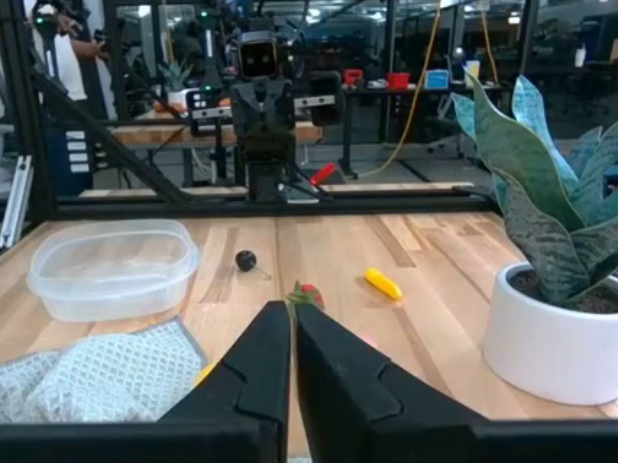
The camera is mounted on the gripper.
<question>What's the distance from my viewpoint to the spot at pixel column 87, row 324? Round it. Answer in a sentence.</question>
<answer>Seen from the camera, the spot at pixel column 87, row 324 lies at a depth of 43 cm.</answer>
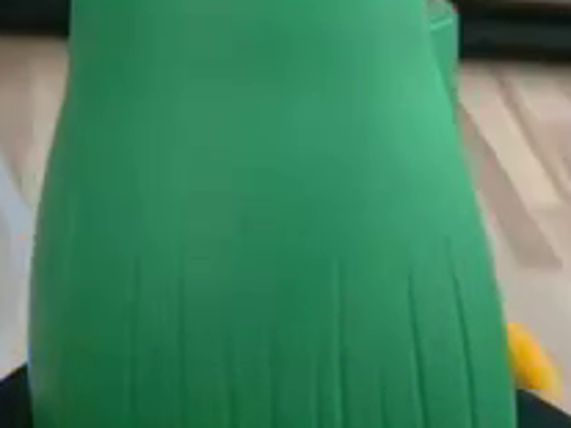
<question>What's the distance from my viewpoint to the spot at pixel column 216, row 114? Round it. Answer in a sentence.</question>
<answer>Seen from the camera, the spot at pixel column 216, row 114 lies at a depth of 7 cm.</answer>
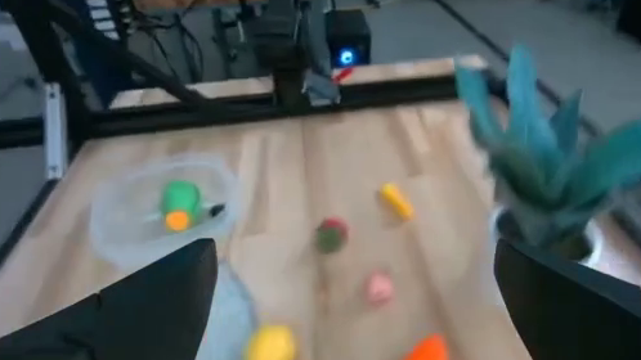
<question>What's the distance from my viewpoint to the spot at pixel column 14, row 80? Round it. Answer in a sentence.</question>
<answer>Seen from the camera, the spot at pixel column 14, row 80 lies at a depth of 297 cm.</answer>
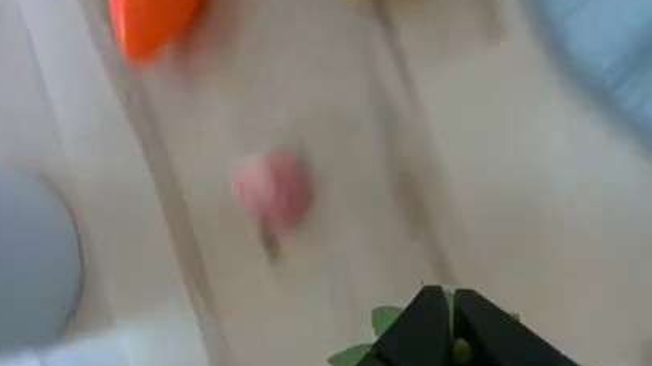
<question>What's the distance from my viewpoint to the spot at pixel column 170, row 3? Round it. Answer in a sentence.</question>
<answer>Seen from the camera, the spot at pixel column 170, row 3 lies at a depth of 23 cm.</answer>
